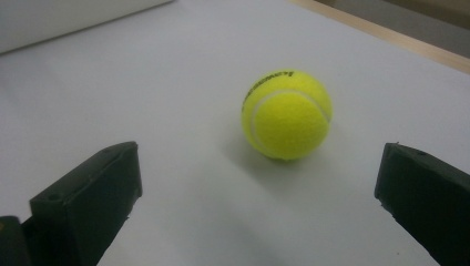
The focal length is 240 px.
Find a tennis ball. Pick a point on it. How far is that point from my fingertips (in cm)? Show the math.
Where the fingertips would meet: at (253, 146), depth: about 11.2 cm
Tennis ball: at (287, 109), depth: about 15.6 cm
Ahead = object depth - fingertip depth = 15.6 - 11.2 = 4.4 cm
Right of the fingertips: about 2.5 cm
Down from the fingertips: about -2.2 cm
Total distance = sqrt(ahead^2 + right^2 + down^2) = sqrt(4.4^2 + 2.5^2 + (-2.2)^2) = 5.5 cm
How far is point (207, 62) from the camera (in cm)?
28.0
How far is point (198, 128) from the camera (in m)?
0.218
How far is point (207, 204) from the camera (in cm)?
17.4
